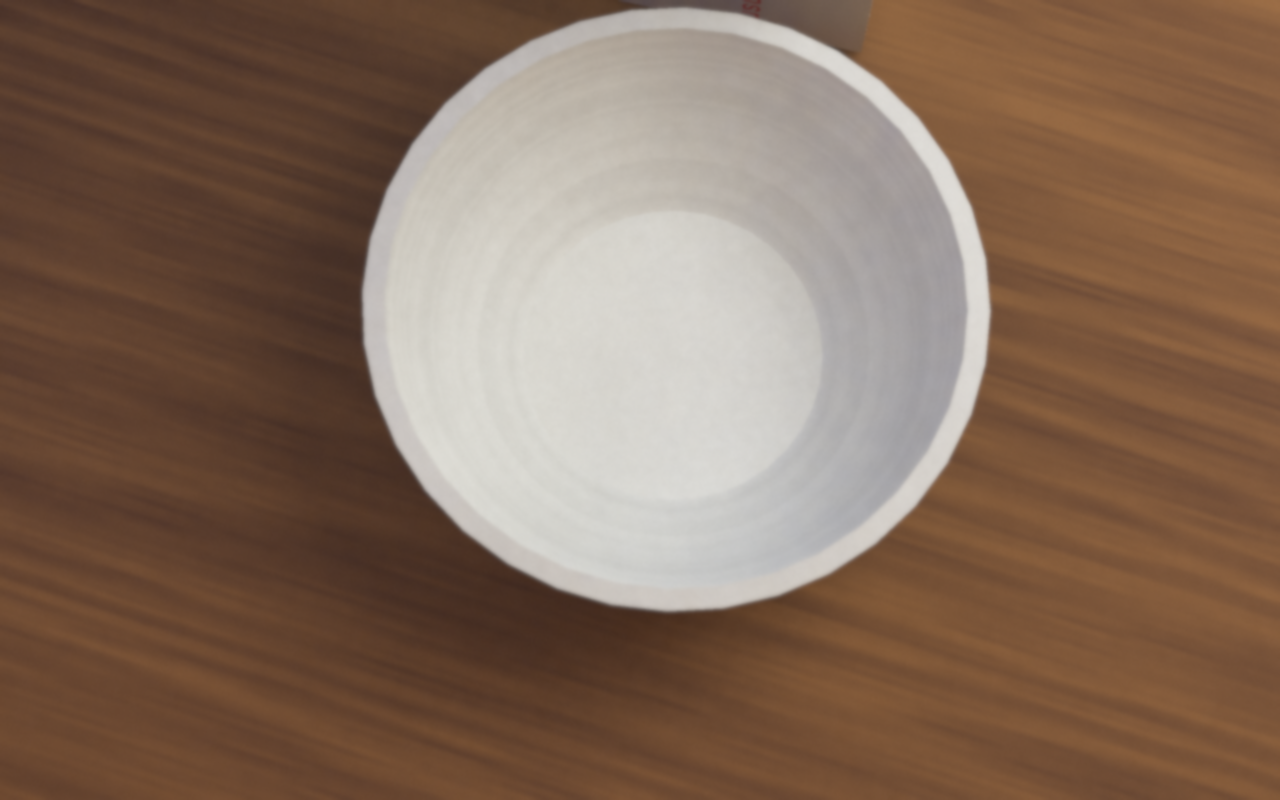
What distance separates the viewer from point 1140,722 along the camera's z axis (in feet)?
1.337

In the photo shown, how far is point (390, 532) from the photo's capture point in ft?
1.357

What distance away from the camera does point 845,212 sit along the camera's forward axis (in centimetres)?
41.3

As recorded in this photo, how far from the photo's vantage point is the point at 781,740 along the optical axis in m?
0.407

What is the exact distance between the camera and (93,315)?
42.1 cm

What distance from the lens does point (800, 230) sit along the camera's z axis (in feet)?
1.371

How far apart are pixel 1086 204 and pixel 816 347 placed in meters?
0.048

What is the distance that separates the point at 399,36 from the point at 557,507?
0.080 metres

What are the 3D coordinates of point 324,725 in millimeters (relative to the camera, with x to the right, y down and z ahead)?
(-45, 47, 407)

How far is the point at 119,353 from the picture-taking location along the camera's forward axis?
420 mm

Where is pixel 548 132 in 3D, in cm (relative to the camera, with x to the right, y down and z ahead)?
(-1.3, -3.9, 41.1)

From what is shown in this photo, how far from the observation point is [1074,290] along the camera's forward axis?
423 millimetres

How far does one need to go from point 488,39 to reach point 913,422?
92 millimetres

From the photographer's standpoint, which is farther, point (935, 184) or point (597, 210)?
point (597, 210)

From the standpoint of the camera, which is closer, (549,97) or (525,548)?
(525,548)

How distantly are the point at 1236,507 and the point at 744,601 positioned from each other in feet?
0.270
